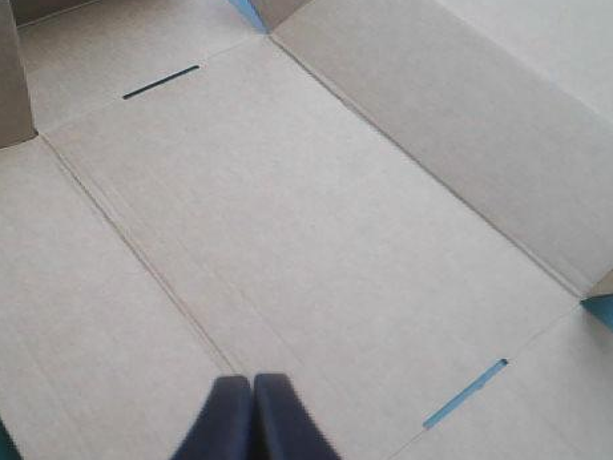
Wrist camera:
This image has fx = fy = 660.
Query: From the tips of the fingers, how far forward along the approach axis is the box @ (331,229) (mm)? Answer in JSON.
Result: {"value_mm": 256}
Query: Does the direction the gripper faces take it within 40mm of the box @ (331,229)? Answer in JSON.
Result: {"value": false}
